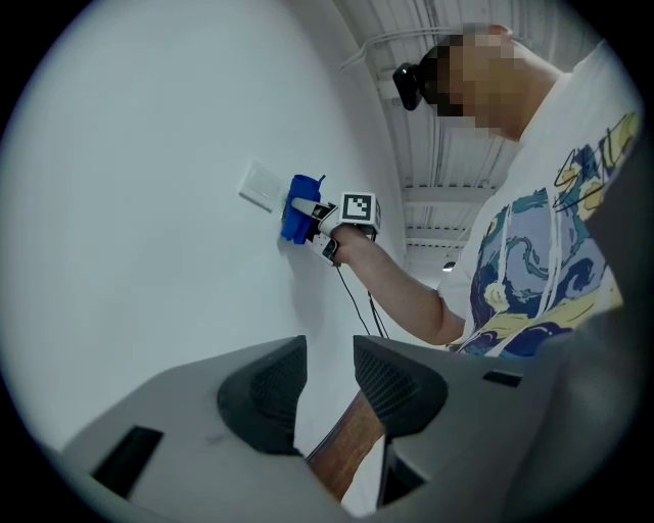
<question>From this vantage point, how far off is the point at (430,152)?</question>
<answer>Roughly 150.5 centimeters.</answer>
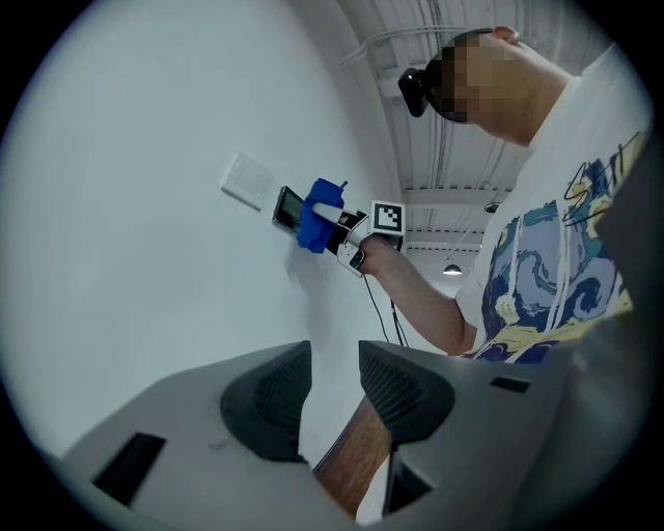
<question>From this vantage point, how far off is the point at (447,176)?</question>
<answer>Roughly 179.1 centimeters.</answer>
